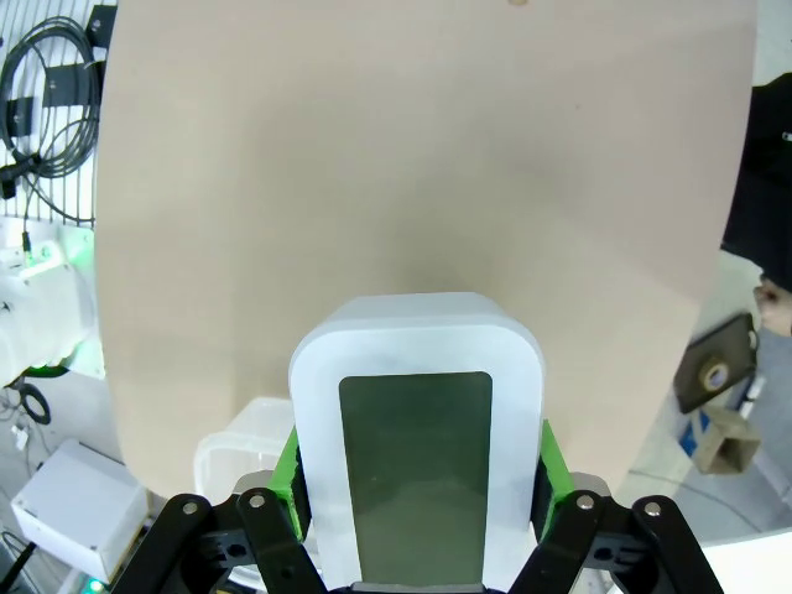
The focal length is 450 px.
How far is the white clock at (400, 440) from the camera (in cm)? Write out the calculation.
True span ≈ 6.1 cm
Edge pixels: (299, 439), (539, 443)
Span in pixels = √((539 - 299)² + (443 - 439)²) = 240 px
Depth = focal length · true span / span in pixels = 450 · 6.1 / 240 = 11.4 cm
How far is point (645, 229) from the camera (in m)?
0.34
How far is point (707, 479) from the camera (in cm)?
154.7
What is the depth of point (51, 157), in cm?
47.2
